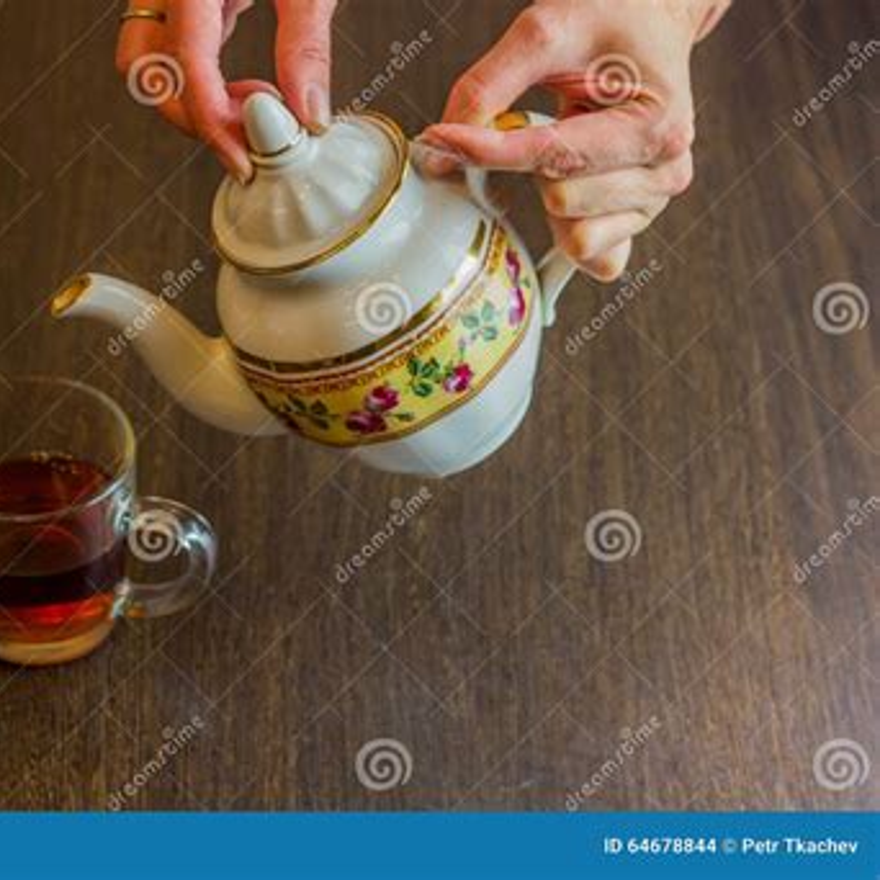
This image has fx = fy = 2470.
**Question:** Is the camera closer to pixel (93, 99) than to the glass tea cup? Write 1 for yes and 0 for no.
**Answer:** 0

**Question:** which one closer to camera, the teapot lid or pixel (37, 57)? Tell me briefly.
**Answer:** The teapot lid.

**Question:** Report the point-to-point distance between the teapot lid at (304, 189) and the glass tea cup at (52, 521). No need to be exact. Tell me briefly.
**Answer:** Estimated: 160 mm.

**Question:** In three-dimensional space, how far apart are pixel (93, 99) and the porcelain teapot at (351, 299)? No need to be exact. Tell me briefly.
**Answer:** Just about 360 mm.

